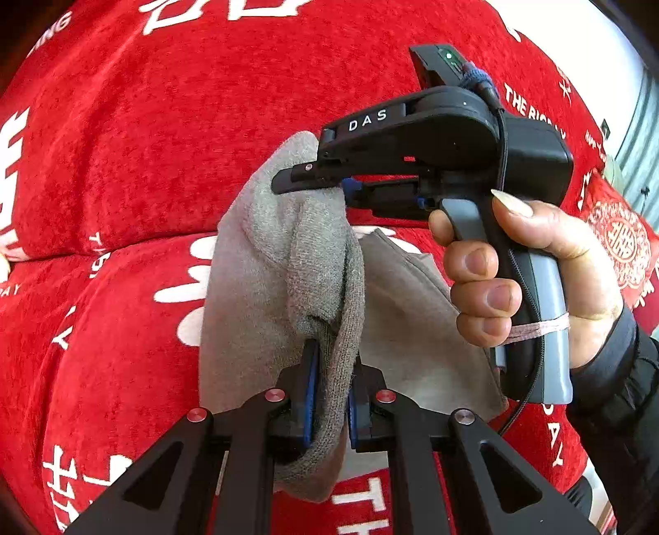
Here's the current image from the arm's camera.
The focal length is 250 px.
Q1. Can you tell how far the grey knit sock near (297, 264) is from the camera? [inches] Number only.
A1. 4.9

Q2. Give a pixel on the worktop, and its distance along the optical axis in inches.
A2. No worktop in this image.

